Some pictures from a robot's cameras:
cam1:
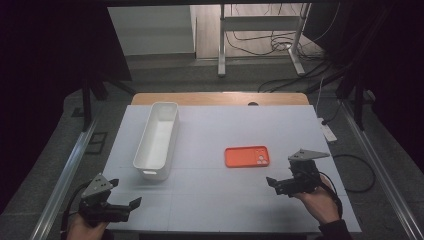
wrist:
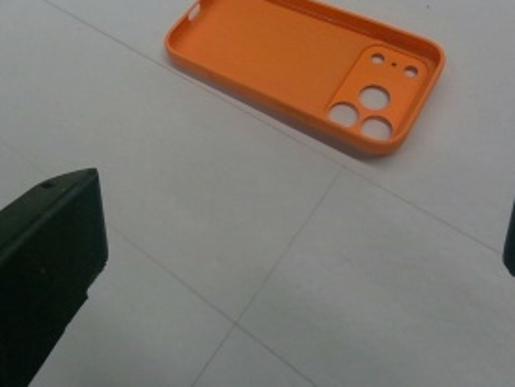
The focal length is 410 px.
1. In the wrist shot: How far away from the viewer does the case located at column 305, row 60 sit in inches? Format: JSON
{"value_in": 9.5}
